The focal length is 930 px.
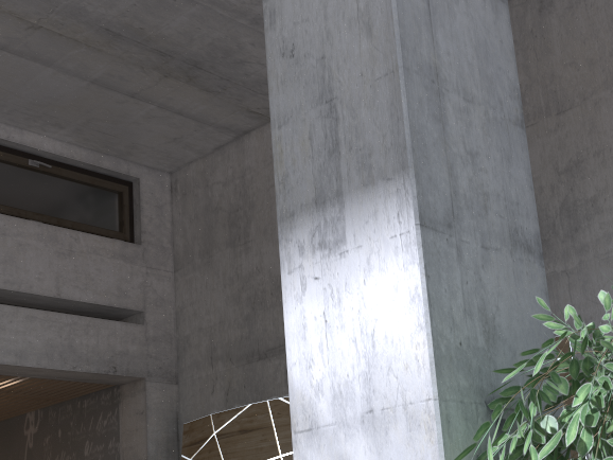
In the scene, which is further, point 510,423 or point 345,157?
point 345,157

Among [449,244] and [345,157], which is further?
[345,157]

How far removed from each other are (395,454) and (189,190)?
6599 mm

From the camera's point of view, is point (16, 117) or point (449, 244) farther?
point (16, 117)

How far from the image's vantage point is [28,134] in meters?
7.57

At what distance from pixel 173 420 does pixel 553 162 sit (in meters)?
3.86

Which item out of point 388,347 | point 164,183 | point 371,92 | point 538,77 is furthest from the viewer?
point 164,183

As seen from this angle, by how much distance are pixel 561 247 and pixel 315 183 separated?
3706 millimetres

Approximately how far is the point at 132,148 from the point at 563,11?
3.78 metres

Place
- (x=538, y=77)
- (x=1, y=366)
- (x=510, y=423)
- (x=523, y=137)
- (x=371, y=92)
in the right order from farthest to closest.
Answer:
1. (x=1, y=366)
2. (x=538, y=77)
3. (x=523, y=137)
4. (x=371, y=92)
5. (x=510, y=423)

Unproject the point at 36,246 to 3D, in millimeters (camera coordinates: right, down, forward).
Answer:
(-2031, 139, 7312)

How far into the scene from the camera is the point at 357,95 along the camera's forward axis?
207 cm

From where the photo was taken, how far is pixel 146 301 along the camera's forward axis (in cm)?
788

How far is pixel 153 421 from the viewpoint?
755 centimetres

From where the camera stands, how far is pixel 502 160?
2.20 m

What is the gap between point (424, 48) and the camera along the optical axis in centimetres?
209

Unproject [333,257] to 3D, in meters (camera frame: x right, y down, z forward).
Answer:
(0.06, 0.06, 2.03)

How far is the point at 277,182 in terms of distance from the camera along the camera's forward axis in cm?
221

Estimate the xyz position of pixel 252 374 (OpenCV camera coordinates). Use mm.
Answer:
(-414, 1123, 7210)

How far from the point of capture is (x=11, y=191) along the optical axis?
24.4 feet

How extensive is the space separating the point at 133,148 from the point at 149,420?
2242 millimetres

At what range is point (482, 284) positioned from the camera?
1.99 m

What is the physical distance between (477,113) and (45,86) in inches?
210
